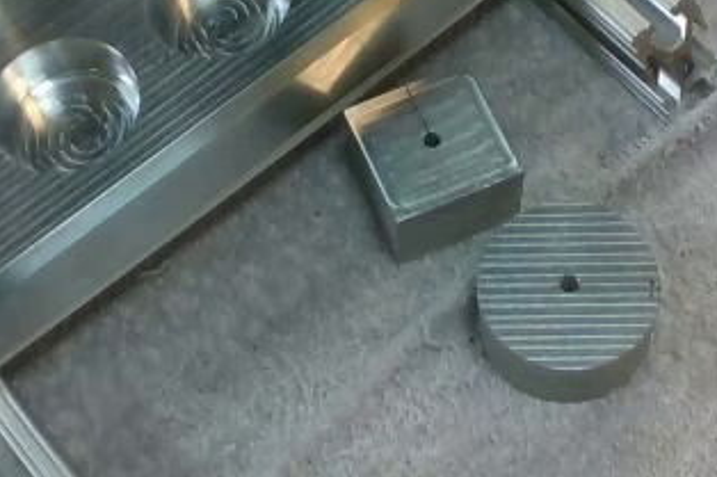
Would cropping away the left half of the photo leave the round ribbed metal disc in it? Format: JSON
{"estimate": "yes"}
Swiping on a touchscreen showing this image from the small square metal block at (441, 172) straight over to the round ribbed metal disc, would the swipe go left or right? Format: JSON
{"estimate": "right"}
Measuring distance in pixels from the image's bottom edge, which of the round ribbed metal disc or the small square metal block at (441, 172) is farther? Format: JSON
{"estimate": "the small square metal block"}
